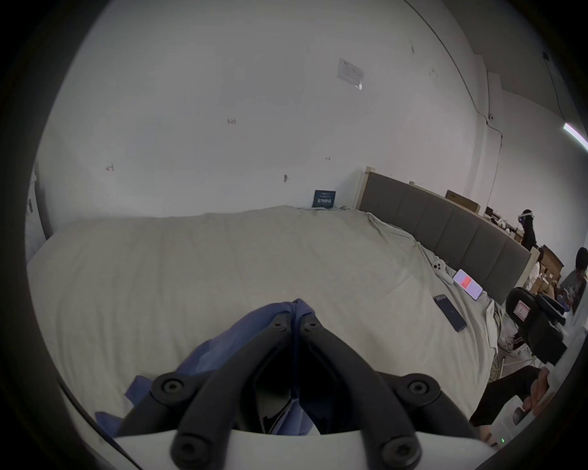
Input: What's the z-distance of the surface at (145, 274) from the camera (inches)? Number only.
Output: 14.6
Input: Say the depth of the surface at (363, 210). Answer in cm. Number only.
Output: 118.7
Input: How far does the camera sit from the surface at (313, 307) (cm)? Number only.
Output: 40.6
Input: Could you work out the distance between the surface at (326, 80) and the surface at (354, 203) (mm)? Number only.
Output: 897
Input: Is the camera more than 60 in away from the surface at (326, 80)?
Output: no
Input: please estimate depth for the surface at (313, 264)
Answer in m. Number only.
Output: 0.564
